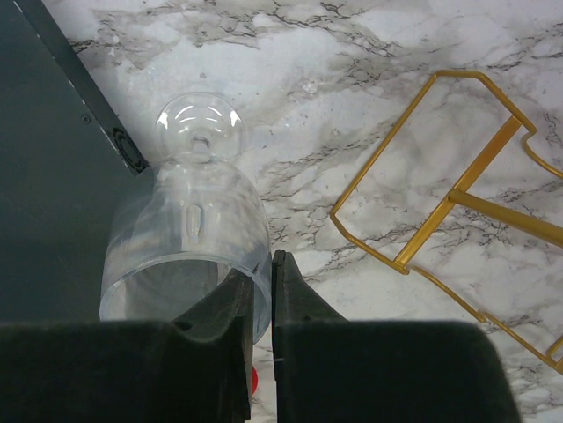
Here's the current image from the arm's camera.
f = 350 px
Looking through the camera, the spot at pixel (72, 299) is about 26 cm away.
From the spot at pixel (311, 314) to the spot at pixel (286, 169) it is 22 cm.
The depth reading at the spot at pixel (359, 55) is 27 cm.
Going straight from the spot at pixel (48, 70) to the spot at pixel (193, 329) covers 22 cm.
